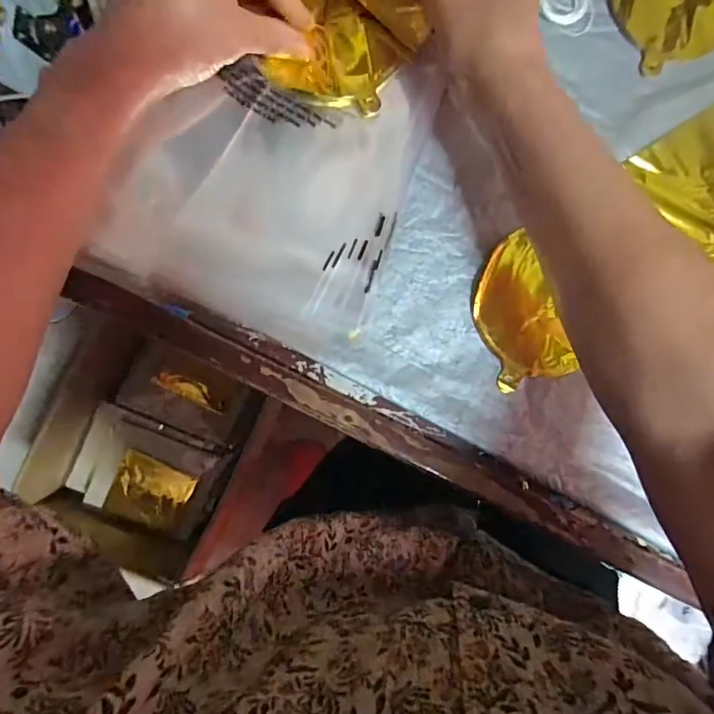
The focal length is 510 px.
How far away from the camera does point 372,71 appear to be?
1.161 ft

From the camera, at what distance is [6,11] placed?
2.621 ft

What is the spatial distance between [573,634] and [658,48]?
41.9 cm

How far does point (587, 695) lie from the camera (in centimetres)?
23.9

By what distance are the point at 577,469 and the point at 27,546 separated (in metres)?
0.338

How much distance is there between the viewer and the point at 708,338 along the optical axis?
246 millimetres

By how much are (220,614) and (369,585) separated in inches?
5.70

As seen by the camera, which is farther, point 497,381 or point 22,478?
point 22,478

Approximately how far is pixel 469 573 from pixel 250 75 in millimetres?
424

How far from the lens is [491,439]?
362 millimetres

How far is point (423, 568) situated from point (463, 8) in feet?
1.280

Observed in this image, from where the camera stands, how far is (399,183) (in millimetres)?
360

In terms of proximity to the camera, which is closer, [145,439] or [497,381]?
[497,381]

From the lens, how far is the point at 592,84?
38.5cm

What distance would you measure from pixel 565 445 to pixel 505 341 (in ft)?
0.280

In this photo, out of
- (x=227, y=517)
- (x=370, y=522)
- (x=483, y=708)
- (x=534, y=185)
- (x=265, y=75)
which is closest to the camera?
(x=483, y=708)

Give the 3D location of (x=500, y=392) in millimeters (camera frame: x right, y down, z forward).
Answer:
(104, 25, 369)

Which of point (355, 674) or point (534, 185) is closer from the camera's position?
point (355, 674)

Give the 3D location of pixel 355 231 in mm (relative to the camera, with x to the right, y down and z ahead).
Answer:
(-1, -89, 353)

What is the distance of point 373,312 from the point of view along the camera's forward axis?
0.358 meters

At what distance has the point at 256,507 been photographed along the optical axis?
86.3 centimetres

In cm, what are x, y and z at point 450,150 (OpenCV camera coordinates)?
(6.8, -15.1, 36.7)

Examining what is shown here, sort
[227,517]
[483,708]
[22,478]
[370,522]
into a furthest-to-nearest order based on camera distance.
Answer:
[227,517] > [22,478] > [370,522] > [483,708]
